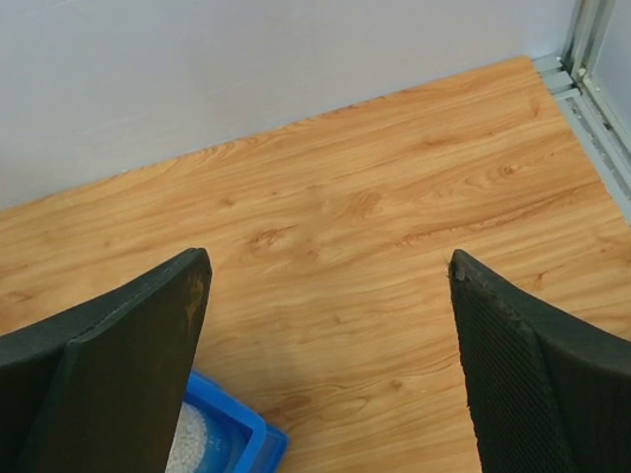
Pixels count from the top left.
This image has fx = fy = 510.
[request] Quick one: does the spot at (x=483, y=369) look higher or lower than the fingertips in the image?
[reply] lower
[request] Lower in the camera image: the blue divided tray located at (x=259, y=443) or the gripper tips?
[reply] the blue divided tray located at (x=259, y=443)
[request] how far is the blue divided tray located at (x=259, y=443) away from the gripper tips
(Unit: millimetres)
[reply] 289 mm
